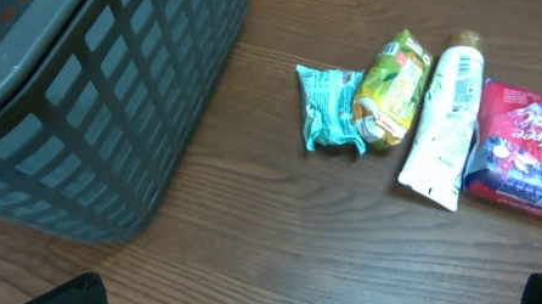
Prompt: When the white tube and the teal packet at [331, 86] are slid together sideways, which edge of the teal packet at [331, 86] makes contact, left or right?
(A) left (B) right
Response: B

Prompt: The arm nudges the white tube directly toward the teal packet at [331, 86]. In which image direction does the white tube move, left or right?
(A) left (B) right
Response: A

